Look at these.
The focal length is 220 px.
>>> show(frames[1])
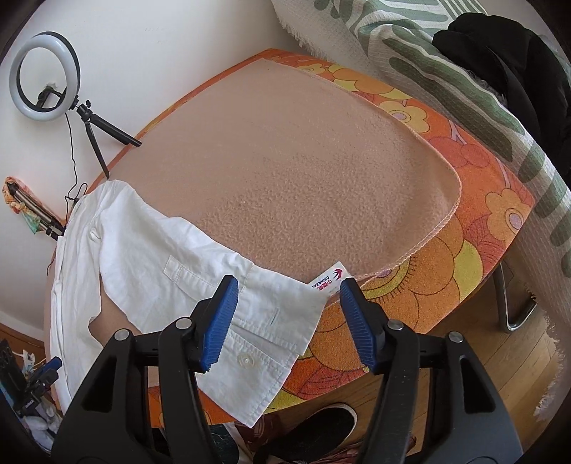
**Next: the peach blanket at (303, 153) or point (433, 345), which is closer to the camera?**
Point (433, 345).

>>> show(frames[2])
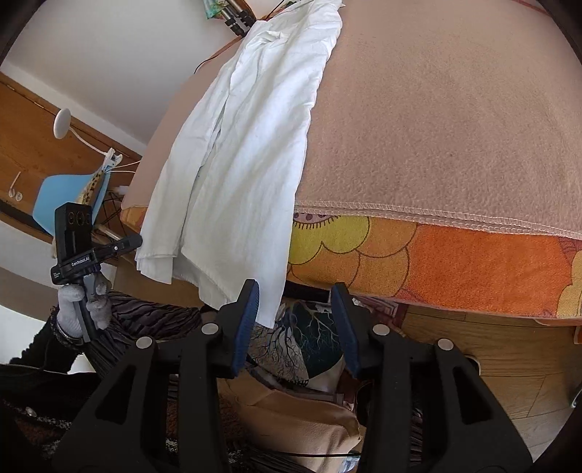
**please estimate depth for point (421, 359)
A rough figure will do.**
6 centimetres.

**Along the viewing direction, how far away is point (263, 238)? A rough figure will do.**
15 centimetres.

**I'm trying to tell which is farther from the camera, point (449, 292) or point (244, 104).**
Point (244, 104).

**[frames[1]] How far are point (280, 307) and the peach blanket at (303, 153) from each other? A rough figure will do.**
14 centimetres.

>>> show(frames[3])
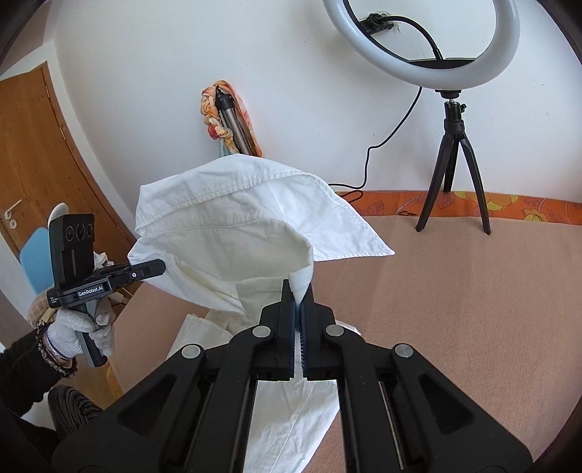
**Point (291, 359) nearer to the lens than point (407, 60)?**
Yes.

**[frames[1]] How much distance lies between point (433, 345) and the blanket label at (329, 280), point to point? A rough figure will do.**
8 centimetres.

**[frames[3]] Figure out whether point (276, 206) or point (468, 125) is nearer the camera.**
Point (276, 206).

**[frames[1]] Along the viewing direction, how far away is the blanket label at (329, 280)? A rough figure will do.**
13 centimetres.

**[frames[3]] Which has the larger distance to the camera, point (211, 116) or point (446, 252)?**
Point (211, 116).

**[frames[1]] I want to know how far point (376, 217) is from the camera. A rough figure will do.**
14 centimetres.

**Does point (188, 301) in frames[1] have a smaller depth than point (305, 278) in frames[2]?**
No.

